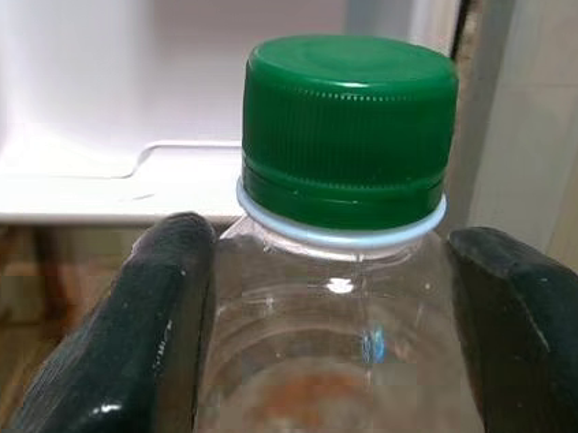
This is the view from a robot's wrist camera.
Find the real distance, not the image one, between the cap at [349, 127] and pixel [543, 277]. In mm, please.
=> They're about 31 mm apart.
Estimate how far from the lens pixel [533, 283] is. In mm, please.
=> About 70 mm.
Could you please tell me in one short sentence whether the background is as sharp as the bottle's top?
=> No, the background looks blurrier than the top of the bottle.
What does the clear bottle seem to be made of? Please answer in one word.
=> Plastic
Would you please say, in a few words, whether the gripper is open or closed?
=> Open, with its fingers apart.
